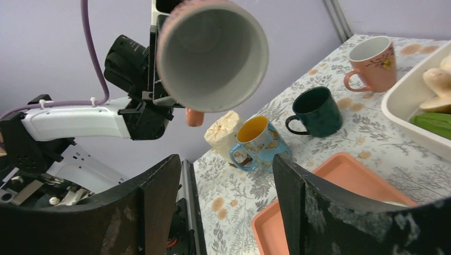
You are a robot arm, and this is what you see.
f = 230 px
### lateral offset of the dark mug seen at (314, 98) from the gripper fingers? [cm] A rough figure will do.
20 centimetres to the right.

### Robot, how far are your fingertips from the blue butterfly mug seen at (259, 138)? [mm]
About 349 millimetres from the blue butterfly mug seen at (259, 138).

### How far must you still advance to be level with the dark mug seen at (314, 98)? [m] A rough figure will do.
Still 0.32 metres.

